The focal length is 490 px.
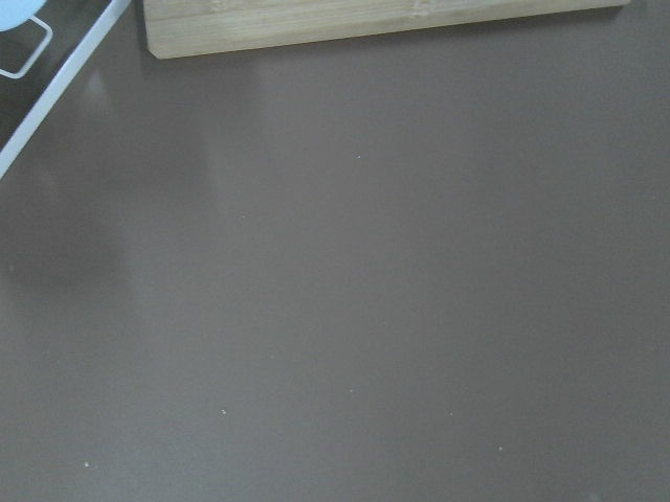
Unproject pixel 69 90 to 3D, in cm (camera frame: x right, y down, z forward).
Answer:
(-19.0, -11.7, 34.7)

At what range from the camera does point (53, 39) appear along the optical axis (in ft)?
1.117

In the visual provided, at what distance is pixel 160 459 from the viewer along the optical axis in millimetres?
347

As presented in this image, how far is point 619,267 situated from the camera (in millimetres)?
333

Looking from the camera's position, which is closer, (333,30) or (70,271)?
(333,30)

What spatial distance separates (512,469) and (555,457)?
0.031m

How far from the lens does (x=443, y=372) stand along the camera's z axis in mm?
339

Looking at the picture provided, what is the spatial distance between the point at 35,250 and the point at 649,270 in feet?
1.416

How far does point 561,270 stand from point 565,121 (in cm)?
10.2

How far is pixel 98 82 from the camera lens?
34.6 cm

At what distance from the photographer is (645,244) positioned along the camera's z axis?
0.333m

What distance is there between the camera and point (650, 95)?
13.03 inches

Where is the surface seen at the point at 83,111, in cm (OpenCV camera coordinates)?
(-18.0, -10.2, 34.7)

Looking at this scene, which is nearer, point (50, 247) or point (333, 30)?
point (333, 30)

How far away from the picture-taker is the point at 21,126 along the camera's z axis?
343 mm

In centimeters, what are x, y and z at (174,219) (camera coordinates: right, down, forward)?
(-11.4, -2.5, 34.5)

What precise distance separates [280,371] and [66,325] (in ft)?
0.516

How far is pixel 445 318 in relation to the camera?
33.8 centimetres

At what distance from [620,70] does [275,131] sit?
0.787ft

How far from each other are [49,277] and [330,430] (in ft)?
0.749
